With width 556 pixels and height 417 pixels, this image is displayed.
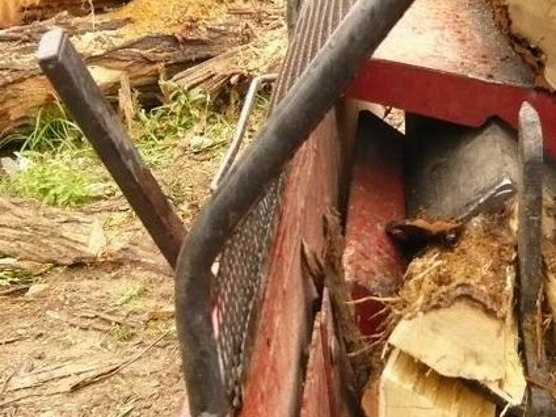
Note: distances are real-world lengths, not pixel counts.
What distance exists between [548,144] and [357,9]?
4.96ft

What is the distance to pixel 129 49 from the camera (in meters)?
5.37

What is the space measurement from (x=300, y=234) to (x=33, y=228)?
2680 millimetres

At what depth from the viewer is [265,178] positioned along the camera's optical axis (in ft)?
3.68

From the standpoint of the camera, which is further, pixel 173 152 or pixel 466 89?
pixel 173 152

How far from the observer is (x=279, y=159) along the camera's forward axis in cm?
112

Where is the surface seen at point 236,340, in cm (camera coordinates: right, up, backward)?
(-6, -19, -139)

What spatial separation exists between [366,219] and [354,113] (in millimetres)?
804

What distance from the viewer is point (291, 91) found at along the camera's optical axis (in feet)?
3.69

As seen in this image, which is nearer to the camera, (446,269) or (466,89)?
(446,269)

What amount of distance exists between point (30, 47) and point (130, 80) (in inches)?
20.5

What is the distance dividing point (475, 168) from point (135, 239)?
2.48m

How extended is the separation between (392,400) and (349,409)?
0.27m

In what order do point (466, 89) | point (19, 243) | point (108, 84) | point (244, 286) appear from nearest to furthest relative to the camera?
1. point (244, 286)
2. point (466, 89)
3. point (19, 243)
4. point (108, 84)

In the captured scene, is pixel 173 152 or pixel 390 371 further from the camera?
pixel 173 152

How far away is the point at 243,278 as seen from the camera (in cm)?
151

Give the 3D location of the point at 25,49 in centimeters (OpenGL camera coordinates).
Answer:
(-128, 82, -528)

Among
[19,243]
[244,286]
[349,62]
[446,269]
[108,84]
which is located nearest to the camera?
[349,62]

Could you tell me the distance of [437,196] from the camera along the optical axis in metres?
2.42

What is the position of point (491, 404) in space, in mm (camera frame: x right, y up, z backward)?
(412, -380, -1849)

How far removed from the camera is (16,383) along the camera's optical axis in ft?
12.3

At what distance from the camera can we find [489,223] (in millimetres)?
1945

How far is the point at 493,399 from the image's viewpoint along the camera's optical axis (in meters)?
1.85
